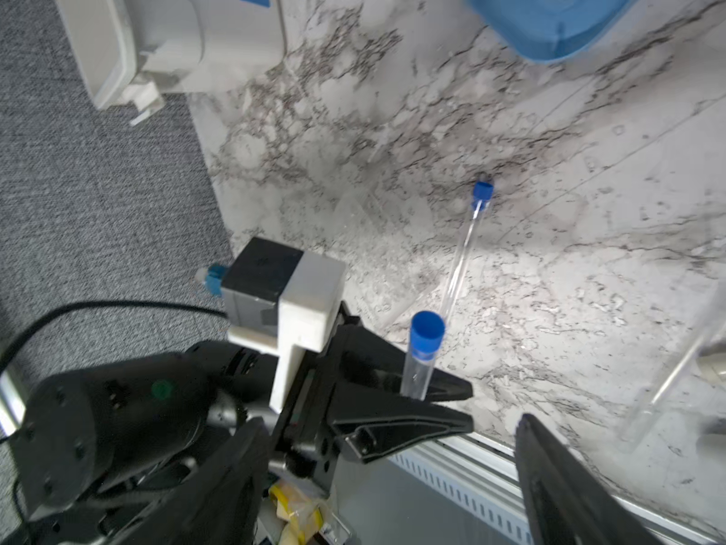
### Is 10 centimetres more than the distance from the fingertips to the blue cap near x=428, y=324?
yes

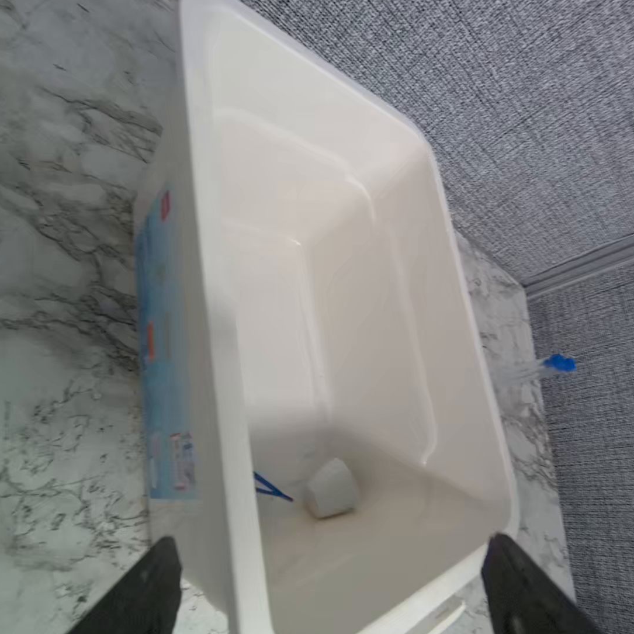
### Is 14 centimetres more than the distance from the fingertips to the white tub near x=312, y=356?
no

